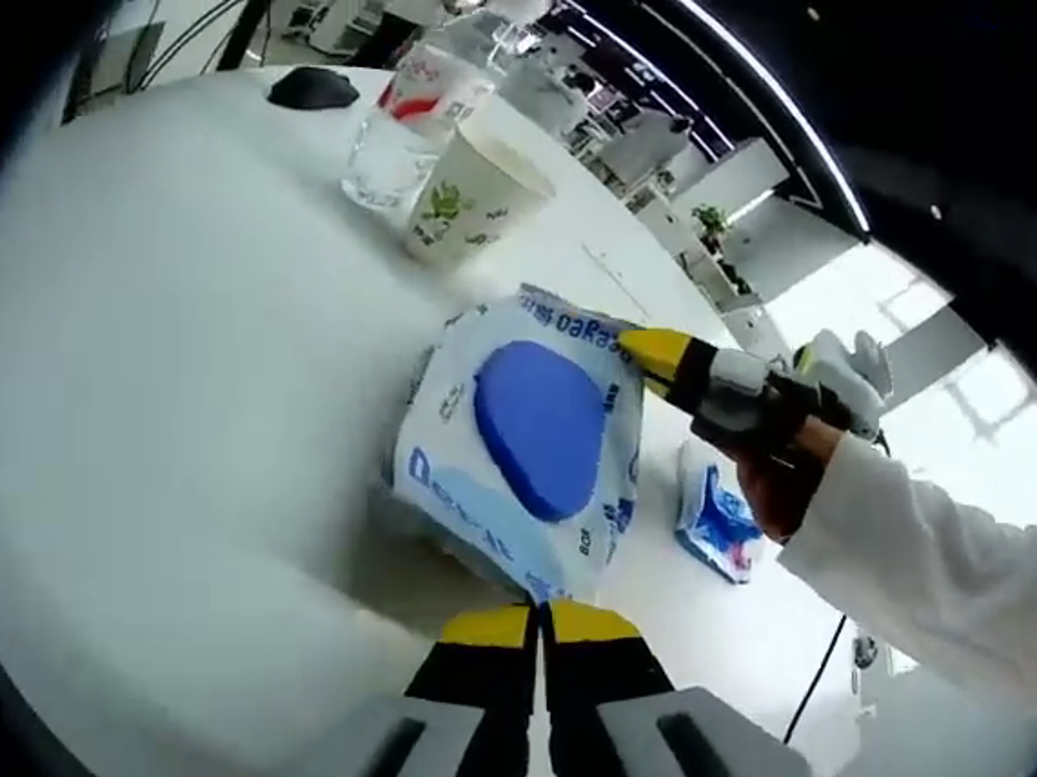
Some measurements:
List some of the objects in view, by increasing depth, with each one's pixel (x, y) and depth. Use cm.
blue white tissue pack: [518, 440], 15.3 cm
paper cup: [482, 187], 17.0 cm
blue white tissue pack: [714, 523], 31.0 cm
green potted plant: [712, 222], 297.6 cm

